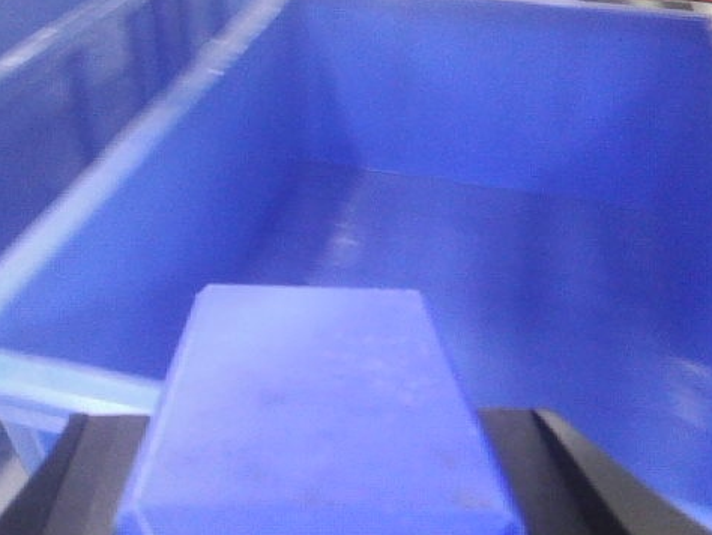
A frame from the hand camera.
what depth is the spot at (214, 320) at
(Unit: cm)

11.0 cm.

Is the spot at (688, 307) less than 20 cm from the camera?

Nope.

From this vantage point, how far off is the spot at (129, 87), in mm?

605 mm.

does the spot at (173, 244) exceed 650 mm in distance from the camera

Nope.

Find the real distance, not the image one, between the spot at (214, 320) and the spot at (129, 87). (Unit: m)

0.545 m.

